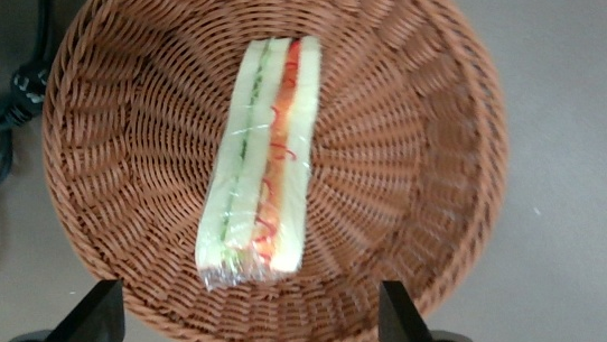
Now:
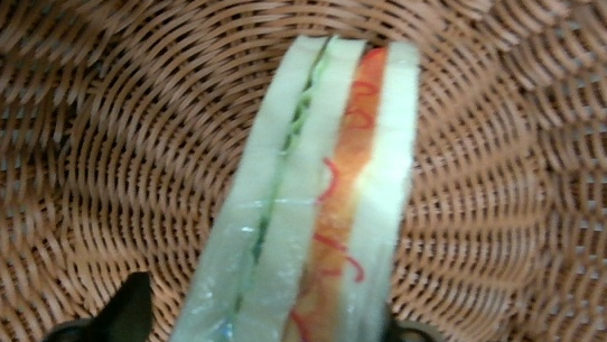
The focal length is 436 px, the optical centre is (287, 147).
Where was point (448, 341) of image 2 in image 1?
[376, 213]
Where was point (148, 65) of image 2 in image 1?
[167, 72]
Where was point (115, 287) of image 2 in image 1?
[171, 210]
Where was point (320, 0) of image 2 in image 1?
[259, 17]
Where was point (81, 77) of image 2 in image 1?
[130, 85]
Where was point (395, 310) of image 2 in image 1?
[340, 198]
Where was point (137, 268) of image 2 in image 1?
[181, 196]
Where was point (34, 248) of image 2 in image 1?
[120, 190]
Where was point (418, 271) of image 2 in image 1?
[345, 170]
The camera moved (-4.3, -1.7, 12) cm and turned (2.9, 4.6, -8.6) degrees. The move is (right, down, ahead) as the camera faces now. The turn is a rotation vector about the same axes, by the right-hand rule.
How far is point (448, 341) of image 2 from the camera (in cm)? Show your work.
Match in image 1: (376, 213)
Lens distortion: small
Without the rotation = (376, 213) rotated by (-2.9, -4.6, 8.6) degrees = (328, 245)
Disparity in x = 328 − 448 = -120 px
Pixels from centre = 328 − 287 = 41 px
Depth = (focal length × move right − pixels from centre × move ahead) ÷ disparity = (436 × (-4.3) − 41 × 12) ÷ (-120) = (-1874.8 − 492) ÷ (-120) = -2366.8 ÷ (-120) = 19.7 cm
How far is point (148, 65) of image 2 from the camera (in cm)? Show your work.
Match in image 1: (167, 72)
Lens distortion: small
Without the rotation = (167, 72) rotated by (-2.9, -4.6, 8.6) degrees = (141, 73)
Disparity in y = 73 − 65 = 8 px, too small to triangulate
Depth ≈ 18.3 cm
